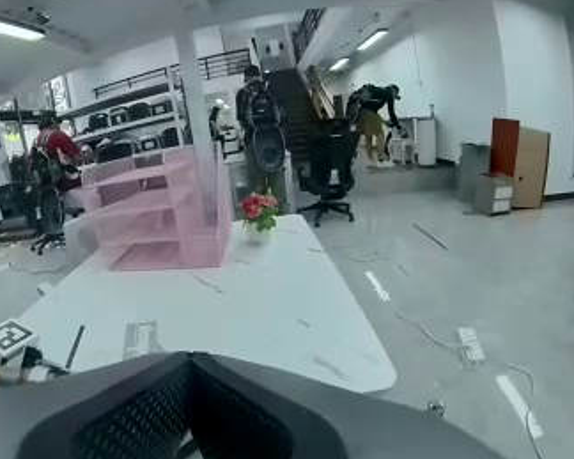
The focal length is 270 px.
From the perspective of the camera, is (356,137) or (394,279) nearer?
(394,279)

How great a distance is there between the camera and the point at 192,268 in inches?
24.33

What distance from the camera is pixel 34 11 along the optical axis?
1513mm

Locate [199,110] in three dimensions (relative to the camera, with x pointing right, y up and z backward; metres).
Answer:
(-1.147, 1.683, -3.430)

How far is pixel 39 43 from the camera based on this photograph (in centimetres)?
211.9

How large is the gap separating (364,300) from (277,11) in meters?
3.558

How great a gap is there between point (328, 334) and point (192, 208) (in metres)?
0.447

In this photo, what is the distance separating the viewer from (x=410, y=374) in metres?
1.191

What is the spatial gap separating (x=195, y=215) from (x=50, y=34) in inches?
146.31

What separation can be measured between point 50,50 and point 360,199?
5007 millimetres

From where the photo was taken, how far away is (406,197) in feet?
12.489

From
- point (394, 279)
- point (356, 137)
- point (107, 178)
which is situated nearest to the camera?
point (107, 178)

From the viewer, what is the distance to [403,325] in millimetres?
1515

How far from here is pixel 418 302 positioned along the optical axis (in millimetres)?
1698

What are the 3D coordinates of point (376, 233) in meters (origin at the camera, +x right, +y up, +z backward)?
(0.887, -0.036, -2.767)

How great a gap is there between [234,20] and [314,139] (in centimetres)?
211.2

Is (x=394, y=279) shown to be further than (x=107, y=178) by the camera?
Yes

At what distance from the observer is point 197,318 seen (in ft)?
1.465

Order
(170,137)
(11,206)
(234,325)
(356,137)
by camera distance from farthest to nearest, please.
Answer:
(11,206)
(170,137)
(356,137)
(234,325)

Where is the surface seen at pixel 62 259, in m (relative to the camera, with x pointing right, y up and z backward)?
(-2.622, -0.391, -2.445)

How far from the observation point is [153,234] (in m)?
0.585

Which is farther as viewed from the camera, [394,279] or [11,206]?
[11,206]

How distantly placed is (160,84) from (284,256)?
3.178 meters
